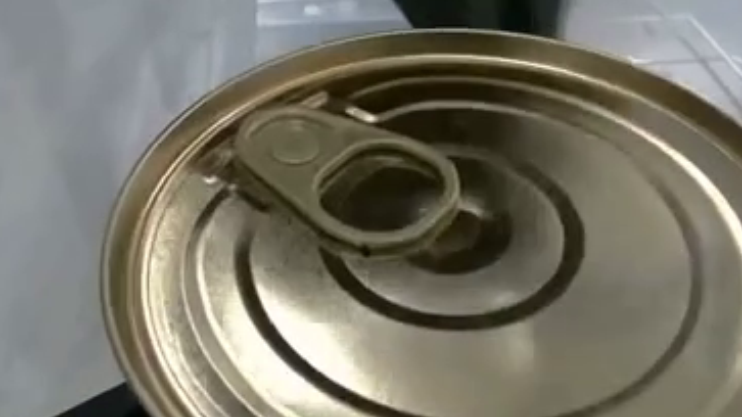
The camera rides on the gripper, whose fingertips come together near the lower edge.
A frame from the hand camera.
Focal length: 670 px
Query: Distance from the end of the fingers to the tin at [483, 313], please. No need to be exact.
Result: ~3cm.
